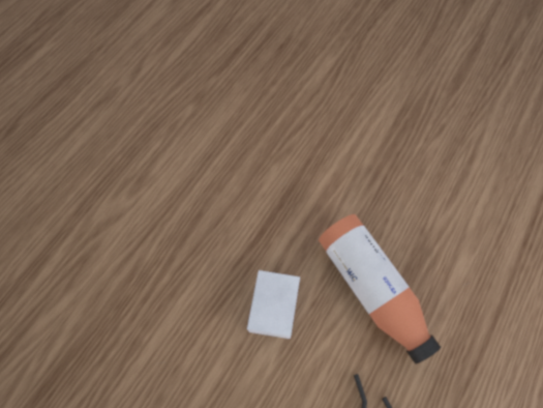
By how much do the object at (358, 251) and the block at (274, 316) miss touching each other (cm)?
4 centimetres
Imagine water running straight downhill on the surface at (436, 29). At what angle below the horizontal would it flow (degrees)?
0°
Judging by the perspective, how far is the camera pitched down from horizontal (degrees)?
65°
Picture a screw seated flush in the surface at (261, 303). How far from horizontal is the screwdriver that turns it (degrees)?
90°
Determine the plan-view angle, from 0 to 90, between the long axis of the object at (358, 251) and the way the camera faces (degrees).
29°
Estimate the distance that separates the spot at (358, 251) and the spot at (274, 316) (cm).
10 centimetres
